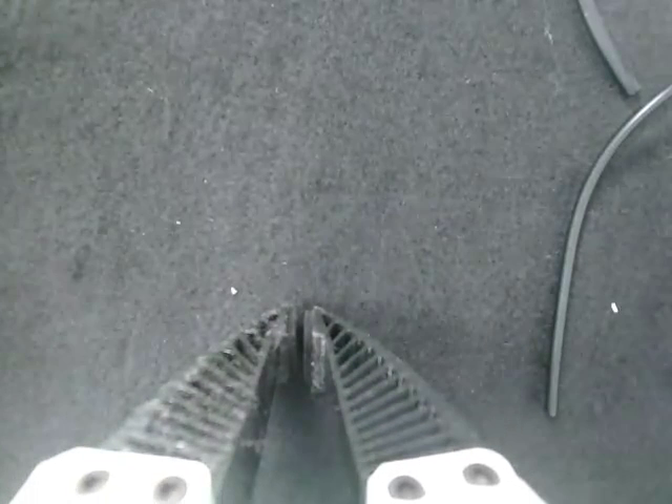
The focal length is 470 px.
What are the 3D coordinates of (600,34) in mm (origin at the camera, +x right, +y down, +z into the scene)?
(72, -63, 136)

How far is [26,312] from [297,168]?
0.278ft

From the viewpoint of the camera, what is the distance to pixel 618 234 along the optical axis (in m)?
0.135

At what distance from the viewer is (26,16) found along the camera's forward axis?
13.5cm

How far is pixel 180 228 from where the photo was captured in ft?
0.438

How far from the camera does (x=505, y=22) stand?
13.7 centimetres

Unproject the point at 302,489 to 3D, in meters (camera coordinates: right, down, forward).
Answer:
(-0.013, 0.065, 0.131)

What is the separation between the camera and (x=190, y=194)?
13.4cm

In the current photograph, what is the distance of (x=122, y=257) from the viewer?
0.435ft

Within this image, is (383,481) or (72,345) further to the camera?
(72,345)

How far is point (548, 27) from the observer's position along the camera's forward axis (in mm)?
137

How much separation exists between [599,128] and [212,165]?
0.363ft

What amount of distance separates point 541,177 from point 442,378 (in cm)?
6.4

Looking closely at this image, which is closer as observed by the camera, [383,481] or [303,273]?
[383,481]

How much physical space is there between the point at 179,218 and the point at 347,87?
0.199 ft

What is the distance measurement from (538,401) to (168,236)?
0.114m

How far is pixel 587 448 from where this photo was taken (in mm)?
132

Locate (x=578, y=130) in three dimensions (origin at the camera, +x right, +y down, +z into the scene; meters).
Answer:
(0.066, -0.035, 0.136)

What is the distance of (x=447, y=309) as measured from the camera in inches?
5.30

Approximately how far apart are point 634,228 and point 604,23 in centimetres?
5.9

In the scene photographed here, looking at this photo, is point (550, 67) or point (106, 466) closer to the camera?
point (106, 466)
